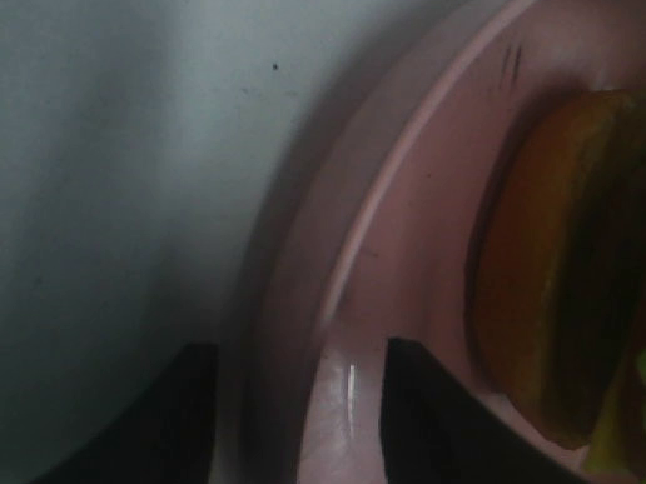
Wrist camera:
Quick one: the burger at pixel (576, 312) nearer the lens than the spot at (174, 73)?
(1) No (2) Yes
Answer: 1
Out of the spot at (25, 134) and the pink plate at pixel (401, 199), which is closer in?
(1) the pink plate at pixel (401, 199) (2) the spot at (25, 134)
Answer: 2
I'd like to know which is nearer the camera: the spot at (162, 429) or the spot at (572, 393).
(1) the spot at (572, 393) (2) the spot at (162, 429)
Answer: 2
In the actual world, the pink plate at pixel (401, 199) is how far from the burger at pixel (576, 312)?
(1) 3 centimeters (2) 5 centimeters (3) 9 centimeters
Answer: 2
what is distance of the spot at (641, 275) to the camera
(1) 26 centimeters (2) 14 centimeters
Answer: 2
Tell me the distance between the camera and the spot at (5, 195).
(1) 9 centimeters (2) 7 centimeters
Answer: 1
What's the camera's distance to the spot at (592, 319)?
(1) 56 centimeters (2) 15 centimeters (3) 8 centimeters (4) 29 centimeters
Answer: 2
